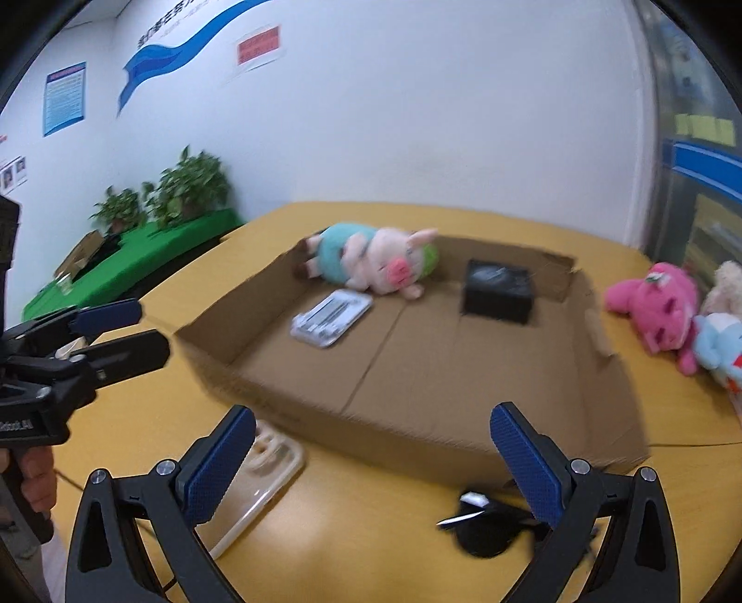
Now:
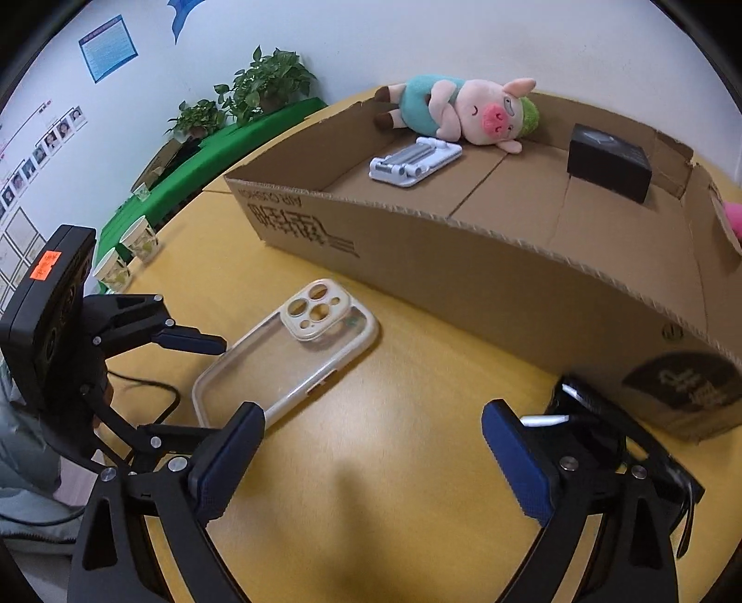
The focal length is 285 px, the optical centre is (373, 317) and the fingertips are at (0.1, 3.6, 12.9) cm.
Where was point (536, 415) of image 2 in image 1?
[447, 518]
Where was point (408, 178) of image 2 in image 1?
[326, 339]
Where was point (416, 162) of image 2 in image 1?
[332, 320]
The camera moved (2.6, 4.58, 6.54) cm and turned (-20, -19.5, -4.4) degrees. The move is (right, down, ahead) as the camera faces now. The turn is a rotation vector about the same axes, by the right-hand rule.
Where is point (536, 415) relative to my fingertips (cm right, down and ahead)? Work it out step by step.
Same point in image 1: (447, 518)
Lens distortion: too large to triangulate
Estimated depth ≈ 12.2 cm
Right of the camera ≈ 8.3 cm
Down from the camera ≈ 5.0 cm
Offset = (right, down, depth) - fingertips = (8.3, 5.0, 12.2) - (0.1, 3.6, 12.9) = (8.2, 1.4, -0.7) cm
Between the fingers? no
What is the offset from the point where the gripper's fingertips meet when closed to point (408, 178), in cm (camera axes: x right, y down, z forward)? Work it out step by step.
Same point in image 1: (326, 339)
Lens distortion: too large to triangulate
Estimated depth ≈ 25.6 cm
Right of the camera ≈ 3.4 cm
Down from the camera ≈ -13.7 cm
Offset = (right, down, depth) - fingertips = (3.4, -13.7, 25.6) - (0.1, 3.6, 12.9) = (3.3, -17.3, 12.7) cm
Between the fingers? no
